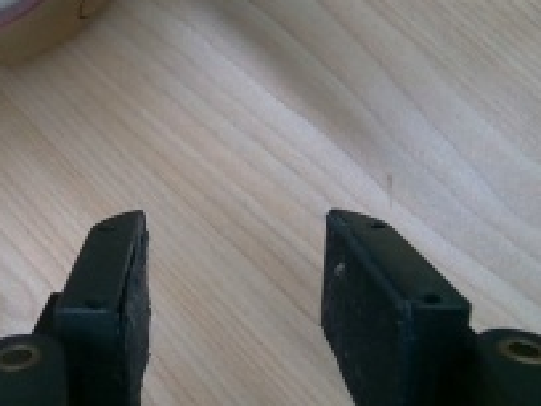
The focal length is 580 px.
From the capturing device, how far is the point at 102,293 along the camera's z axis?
0.245 feet

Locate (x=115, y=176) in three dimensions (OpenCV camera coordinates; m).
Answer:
(-0.048, -0.008, 0.172)

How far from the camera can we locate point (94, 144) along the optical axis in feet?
0.564

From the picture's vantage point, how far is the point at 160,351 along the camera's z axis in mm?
168

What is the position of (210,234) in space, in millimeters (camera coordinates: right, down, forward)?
(-19, 10, 174)

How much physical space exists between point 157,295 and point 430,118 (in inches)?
3.97

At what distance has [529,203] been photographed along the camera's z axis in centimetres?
19.0

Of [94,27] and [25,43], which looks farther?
[94,27]

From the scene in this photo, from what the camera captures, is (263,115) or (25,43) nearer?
(25,43)

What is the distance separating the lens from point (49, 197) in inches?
6.62

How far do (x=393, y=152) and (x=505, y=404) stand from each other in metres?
0.127

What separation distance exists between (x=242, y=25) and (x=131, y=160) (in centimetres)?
5.5

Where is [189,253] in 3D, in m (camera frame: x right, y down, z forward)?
(-0.025, 0.015, 0.173)

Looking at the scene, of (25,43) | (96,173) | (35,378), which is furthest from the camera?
(96,173)

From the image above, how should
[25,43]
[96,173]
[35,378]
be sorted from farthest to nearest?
[96,173]
[25,43]
[35,378]

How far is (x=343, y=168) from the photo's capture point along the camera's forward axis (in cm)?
18.3

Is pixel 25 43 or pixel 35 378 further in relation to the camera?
pixel 25 43

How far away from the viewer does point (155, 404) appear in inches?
6.54

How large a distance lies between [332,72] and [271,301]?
0.073 meters

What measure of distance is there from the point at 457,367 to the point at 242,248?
103 millimetres

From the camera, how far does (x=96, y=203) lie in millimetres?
170

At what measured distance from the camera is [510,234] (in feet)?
0.616
